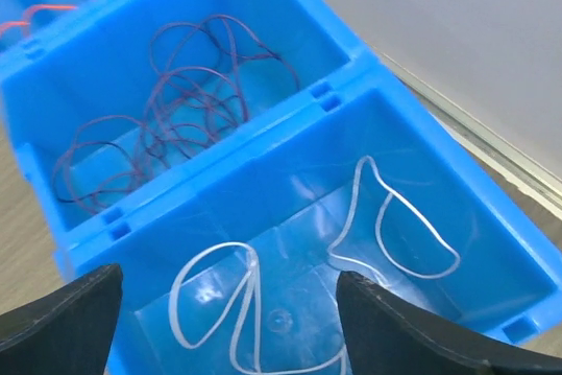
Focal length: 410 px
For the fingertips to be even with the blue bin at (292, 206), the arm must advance 12.7 cm.
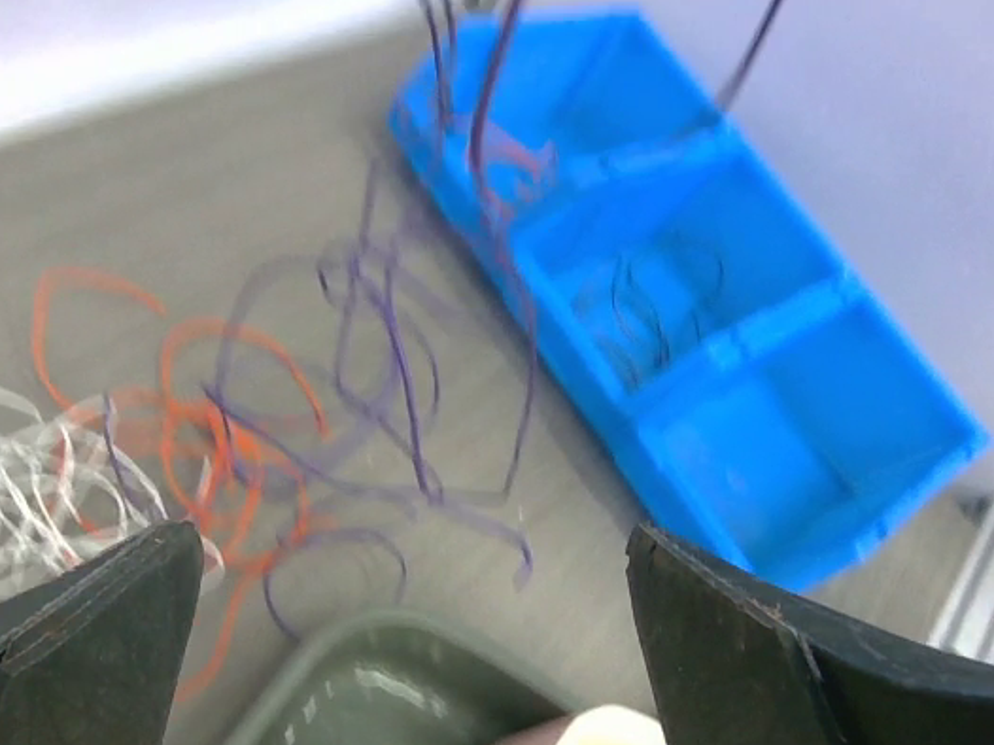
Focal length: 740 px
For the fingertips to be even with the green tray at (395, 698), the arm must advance 7.4 cm.
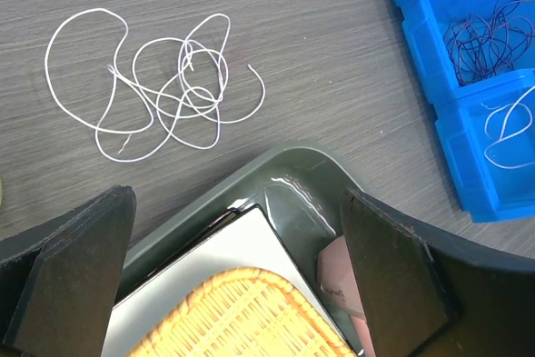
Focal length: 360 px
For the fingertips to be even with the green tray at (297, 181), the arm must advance 13.6 cm.
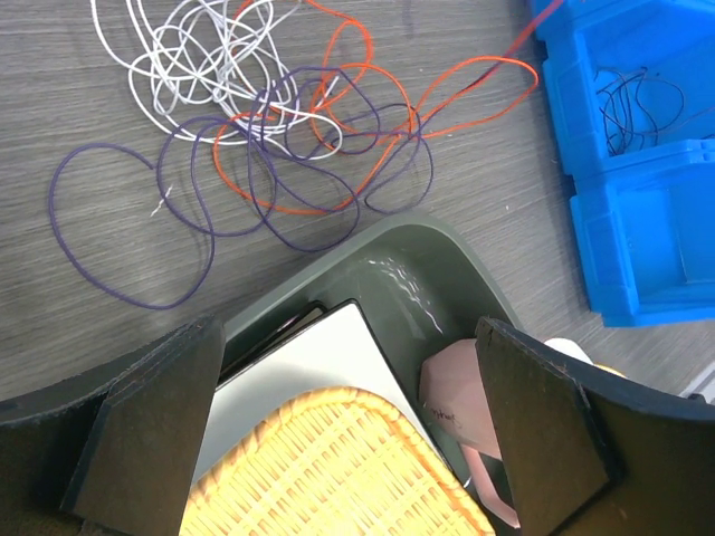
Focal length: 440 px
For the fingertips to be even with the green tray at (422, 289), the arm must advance 13.4 cm.
